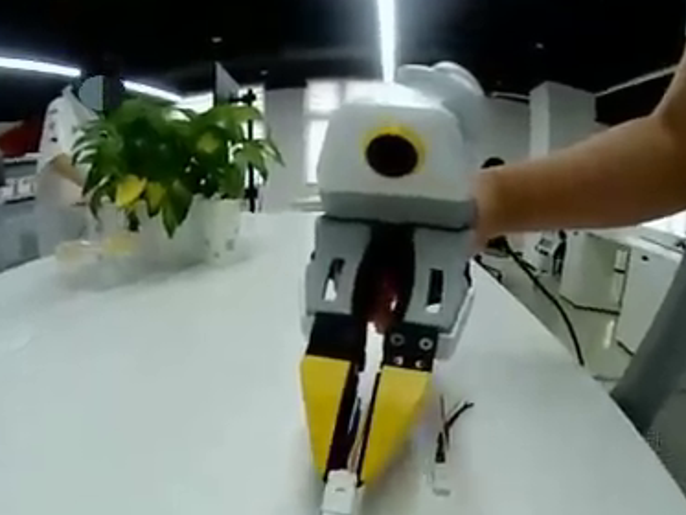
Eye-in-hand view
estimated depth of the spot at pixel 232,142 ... 642 millimeters
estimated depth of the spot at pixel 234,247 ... 676 millimeters
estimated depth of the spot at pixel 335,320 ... 166 millimeters
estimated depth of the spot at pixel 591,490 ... 147 millimeters
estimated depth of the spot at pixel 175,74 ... 4744 millimeters
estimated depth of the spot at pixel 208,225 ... 637 millimeters
